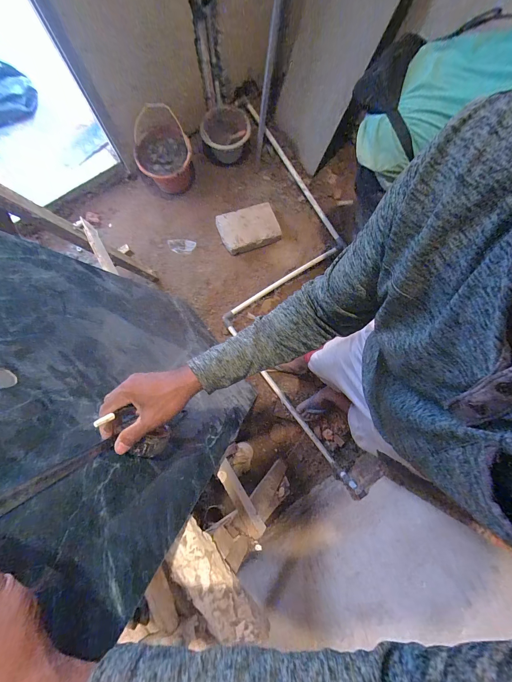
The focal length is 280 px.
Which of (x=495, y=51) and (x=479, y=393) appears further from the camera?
(x=495, y=51)

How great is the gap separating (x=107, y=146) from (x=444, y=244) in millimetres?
1924

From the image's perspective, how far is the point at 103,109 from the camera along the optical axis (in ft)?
4.218

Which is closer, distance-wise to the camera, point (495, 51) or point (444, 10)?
point (495, 51)

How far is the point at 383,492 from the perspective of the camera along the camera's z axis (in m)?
0.927

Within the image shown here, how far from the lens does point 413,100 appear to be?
63.6 centimetres

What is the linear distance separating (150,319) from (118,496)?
22.87 inches

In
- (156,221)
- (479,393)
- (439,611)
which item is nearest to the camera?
(479,393)

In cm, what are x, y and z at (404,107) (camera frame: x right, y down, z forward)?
(34.7, -54.6, 64.4)

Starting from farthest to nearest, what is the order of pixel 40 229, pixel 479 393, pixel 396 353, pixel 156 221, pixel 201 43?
pixel 156 221 > pixel 201 43 > pixel 40 229 > pixel 396 353 > pixel 479 393

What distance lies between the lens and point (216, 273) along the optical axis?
146.7cm

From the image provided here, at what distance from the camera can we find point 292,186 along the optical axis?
5.121 feet

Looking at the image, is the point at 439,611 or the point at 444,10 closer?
the point at 439,611

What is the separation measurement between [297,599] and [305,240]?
58.68 inches

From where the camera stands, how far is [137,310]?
2.638 feet

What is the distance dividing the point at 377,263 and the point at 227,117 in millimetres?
1696

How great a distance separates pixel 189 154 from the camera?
1451 mm

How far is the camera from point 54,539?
256 mm

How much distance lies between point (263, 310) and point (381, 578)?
114.2 cm

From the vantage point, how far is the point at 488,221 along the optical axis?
19.9 cm

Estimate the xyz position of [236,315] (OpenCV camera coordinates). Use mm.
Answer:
(-101, -134, 1446)

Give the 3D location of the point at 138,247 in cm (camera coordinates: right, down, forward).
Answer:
(-66.1, -52.6, 155.1)

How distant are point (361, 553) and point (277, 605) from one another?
0.284 metres
